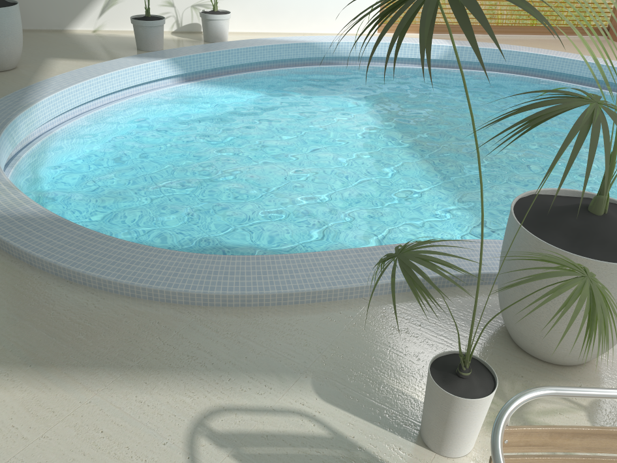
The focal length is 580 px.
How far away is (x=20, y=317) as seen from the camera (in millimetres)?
2706

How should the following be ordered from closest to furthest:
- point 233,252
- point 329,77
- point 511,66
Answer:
point 233,252 < point 329,77 < point 511,66

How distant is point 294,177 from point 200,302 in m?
2.17

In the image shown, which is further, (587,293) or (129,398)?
(129,398)

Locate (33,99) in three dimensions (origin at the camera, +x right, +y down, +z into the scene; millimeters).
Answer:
(-2423, -1164, 5097)

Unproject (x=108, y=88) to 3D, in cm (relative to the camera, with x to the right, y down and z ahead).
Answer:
(-207, -148, 597)

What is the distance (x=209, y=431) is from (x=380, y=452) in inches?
25.7

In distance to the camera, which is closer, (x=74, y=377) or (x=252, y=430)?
(x=252, y=430)

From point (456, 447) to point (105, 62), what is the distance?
5.62m

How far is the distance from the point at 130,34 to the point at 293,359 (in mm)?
6568

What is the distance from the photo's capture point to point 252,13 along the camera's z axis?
321 inches

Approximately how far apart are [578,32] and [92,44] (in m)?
6.59

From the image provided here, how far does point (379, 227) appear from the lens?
4.17m

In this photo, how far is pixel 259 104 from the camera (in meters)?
6.39

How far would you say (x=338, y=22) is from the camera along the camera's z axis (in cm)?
848

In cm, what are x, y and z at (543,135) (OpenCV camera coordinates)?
(246, -100, 604)

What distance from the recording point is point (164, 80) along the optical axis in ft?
22.1

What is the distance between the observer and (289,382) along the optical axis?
2448 millimetres

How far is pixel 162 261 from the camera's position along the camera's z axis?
303 centimetres

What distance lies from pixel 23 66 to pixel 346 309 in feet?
16.8

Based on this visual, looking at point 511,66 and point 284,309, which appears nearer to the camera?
point 284,309

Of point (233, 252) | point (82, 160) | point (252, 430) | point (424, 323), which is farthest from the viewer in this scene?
point (82, 160)

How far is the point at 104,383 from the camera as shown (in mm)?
2383
